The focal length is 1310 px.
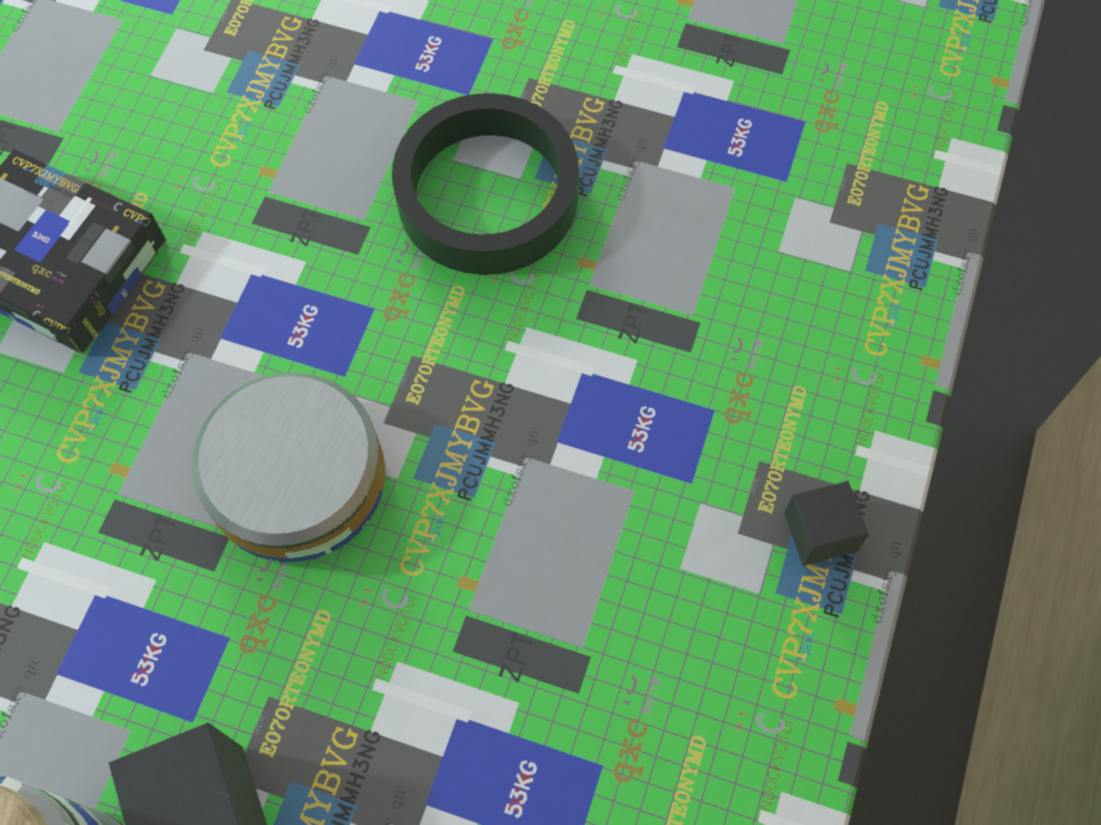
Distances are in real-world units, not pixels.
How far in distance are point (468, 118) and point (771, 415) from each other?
0.22 metres

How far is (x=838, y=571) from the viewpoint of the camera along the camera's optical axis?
0.60 metres

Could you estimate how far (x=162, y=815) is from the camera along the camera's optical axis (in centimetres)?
50.7

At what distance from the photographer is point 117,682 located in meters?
0.59

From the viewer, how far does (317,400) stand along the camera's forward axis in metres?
0.60

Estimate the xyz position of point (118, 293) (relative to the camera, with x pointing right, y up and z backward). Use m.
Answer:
(-0.217, 0.060, -0.659)

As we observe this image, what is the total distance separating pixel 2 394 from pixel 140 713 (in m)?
0.18

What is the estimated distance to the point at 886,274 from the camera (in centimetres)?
66.7

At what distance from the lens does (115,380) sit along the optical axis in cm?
64.9

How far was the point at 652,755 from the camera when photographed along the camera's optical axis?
57.3 centimetres

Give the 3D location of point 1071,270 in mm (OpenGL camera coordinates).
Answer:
(616, 168, -1550)

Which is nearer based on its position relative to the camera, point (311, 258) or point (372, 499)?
point (372, 499)

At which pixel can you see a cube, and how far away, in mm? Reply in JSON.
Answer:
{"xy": [826, 522], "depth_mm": 587}

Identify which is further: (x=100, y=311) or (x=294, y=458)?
(x=100, y=311)

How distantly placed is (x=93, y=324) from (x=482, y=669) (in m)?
0.26

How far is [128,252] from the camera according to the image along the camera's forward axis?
651mm

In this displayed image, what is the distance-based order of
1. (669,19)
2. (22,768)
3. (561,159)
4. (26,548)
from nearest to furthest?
(22,768) < (26,548) < (561,159) < (669,19)

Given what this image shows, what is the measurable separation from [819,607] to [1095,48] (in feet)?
4.41
